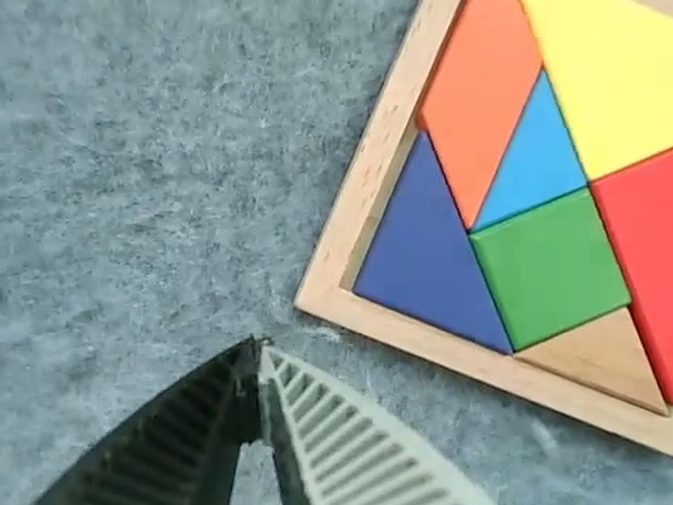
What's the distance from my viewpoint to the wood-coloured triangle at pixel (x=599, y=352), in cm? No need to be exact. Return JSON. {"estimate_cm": 18}
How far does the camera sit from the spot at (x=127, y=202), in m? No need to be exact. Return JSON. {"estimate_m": 0.18}
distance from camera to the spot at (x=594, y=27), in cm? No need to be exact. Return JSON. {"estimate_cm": 18}
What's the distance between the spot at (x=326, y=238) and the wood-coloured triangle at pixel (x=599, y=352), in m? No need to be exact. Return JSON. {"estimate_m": 0.08}
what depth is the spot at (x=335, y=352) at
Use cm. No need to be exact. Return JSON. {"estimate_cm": 19}
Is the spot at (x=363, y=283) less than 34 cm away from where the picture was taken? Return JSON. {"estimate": true}
